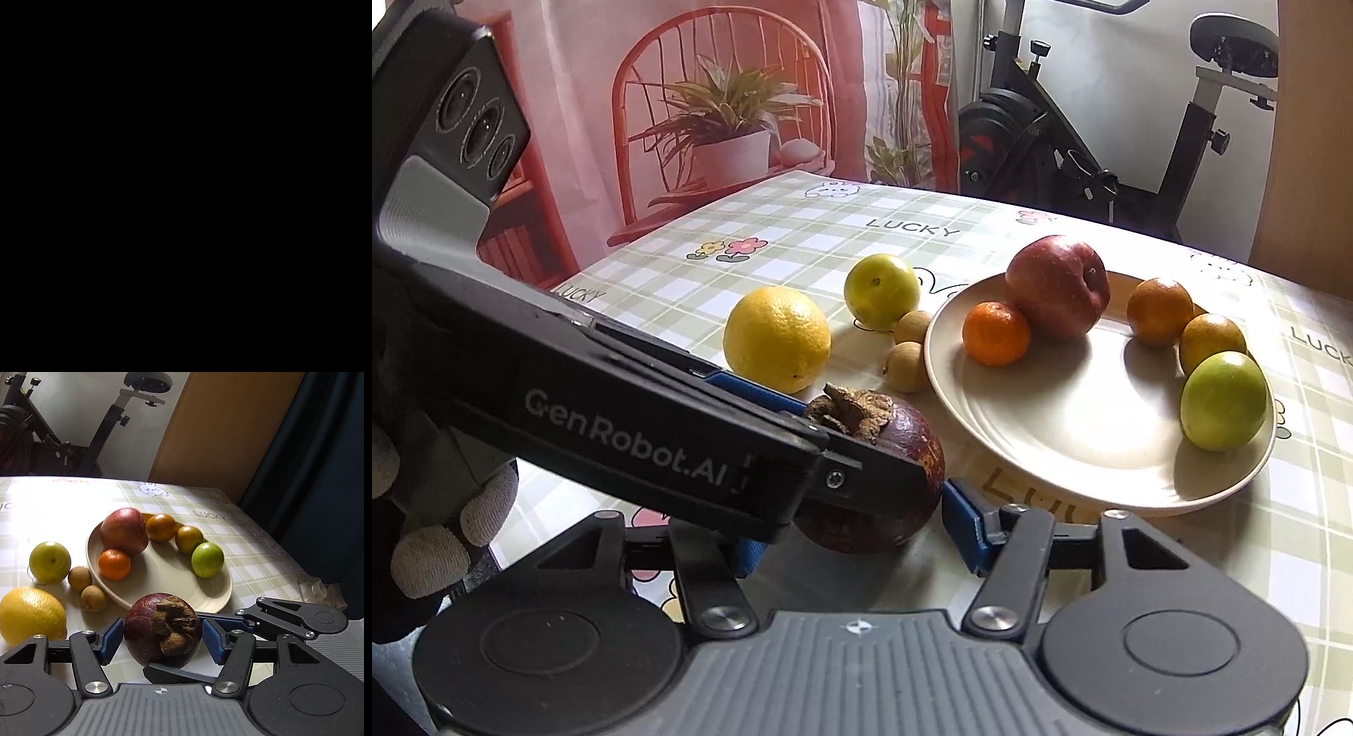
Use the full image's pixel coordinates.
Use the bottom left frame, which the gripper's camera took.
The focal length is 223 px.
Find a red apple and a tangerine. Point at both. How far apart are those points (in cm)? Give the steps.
Red apple: at (123, 531), depth ≈ 25.5 cm
Tangerine: at (114, 564), depth ≈ 24.1 cm
Difference in the image plane ≈ 4.0 cm
Depth difference = 25.5 − 24.1 = 1.4 cm
Total distance = √(difference in the image plane² + depth difference²) = √(4.0² + 1.4²) = 4.2 cm
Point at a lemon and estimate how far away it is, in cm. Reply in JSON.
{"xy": [31, 615], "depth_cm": 14.0}
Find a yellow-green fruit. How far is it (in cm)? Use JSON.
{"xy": [50, 562], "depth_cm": 20.1}
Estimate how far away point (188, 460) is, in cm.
63.5
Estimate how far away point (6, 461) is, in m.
0.863
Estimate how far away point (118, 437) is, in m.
1.127
